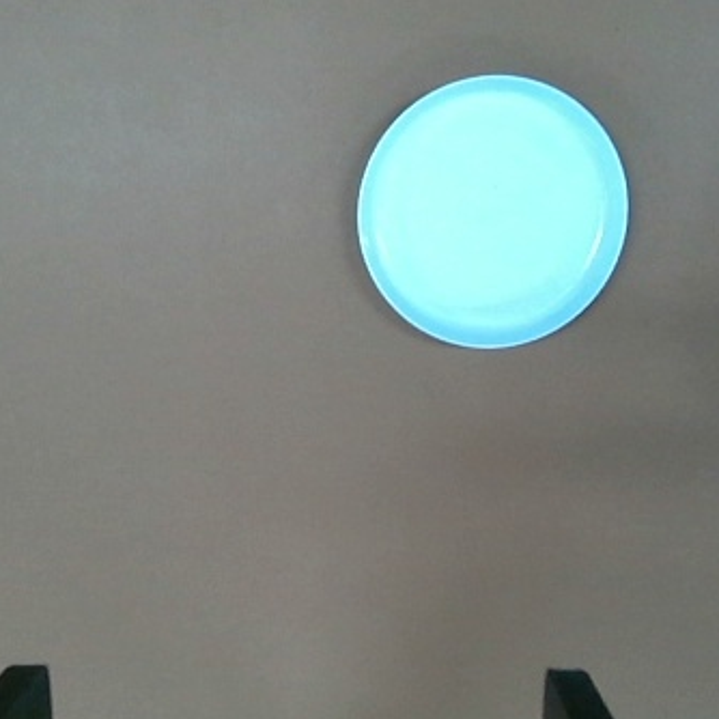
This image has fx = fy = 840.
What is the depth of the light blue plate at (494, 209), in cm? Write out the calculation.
Real size ≈ 18.4 cm
Edges: (492, 76), (492, 347)
Size in pixels = 347 - 76 = 271 px
Depth = focal length × real size / size in pixels = 840 × 18.4 / 271 = 57.0 cm
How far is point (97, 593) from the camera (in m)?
0.683
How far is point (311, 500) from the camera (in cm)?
65.1
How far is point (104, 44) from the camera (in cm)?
58.2
